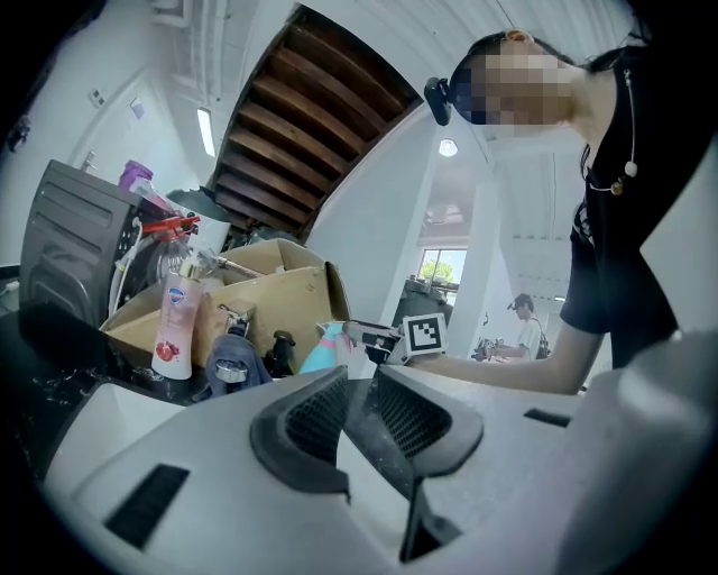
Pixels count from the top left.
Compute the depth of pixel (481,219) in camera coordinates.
Looks like 1.339 m.
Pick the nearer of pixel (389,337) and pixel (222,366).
Pixel (222,366) is nearer.
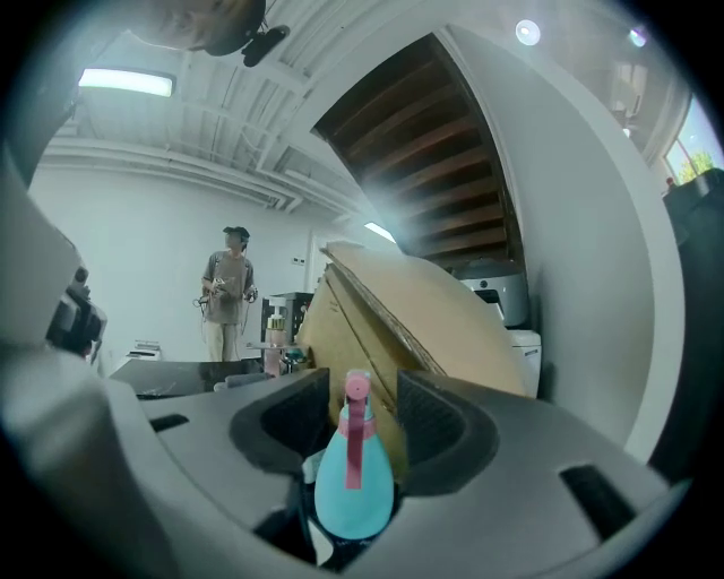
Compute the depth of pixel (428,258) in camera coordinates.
Looks like 2.077 m.
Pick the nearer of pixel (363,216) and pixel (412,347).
Pixel (412,347) is nearer.
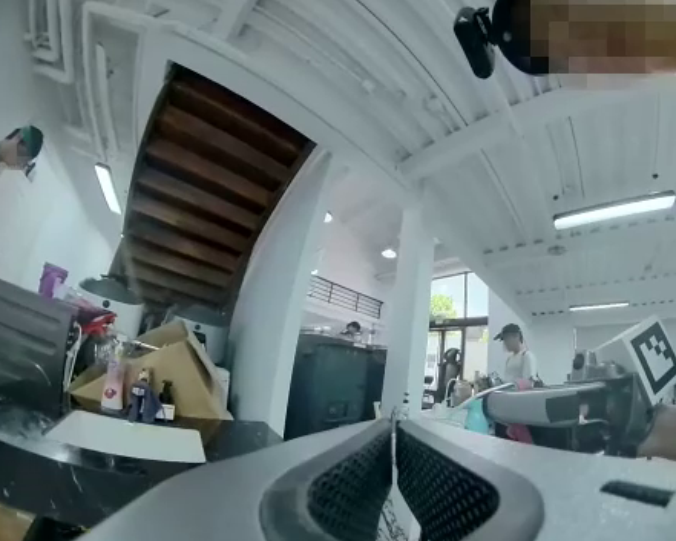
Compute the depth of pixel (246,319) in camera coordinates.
Looks like 2.138 m.
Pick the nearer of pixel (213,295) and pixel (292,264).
Pixel (292,264) is nearer.
